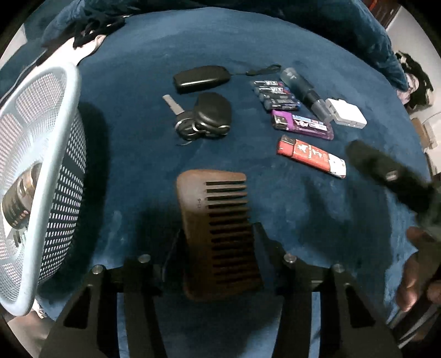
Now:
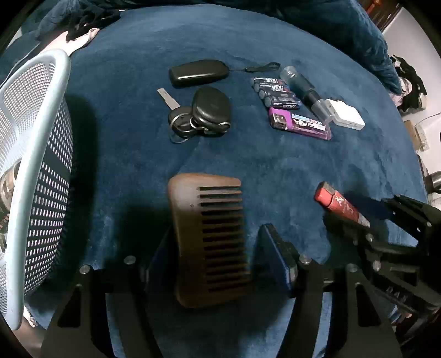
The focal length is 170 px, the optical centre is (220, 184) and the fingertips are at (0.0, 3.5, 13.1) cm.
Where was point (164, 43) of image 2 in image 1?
[167, 50]
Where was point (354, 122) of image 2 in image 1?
[355, 121]
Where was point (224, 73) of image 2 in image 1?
[225, 77]
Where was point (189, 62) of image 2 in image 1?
[192, 69]
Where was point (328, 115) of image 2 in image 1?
[328, 114]
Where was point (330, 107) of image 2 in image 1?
[331, 107]
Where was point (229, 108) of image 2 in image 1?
[229, 111]
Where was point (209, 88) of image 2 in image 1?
[210, 93]
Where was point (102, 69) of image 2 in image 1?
[109, 77]
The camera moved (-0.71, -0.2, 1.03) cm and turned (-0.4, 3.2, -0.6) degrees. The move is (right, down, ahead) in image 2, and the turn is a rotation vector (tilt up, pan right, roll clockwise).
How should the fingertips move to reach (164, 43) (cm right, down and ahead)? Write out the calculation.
Same point in image 1: (167, 50)
Lens distortion: too large to triangulate
Estimated depth ≈ 17.7 cm
Right of the camera ≈ -8.3 cm
Down from the camera ≈ -20.8 cm
Offset = (right, down, depth) - fingertips = (-8.3, -20.8, 17.7) - (0.0, 3.5, 13.1) = (-8.3, -24.3, 4.6) cm
Between the fingers? no
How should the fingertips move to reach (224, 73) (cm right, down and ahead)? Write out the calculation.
Same point in image 1: (225, 77)
Lens distortion: too large to triangulate
Estimated depth ≈ 15.7 cm
Right of the camera ≈ 0.5 cm
Down from the camera ≈ -12.1 cm
Offset = (right, down, depth) - fingertips = (0.5, -12.1, 15.7) - (0.0, 3.5, 13.1) = (0.5, -15.6, 2.6) cm
Between the fingers? no
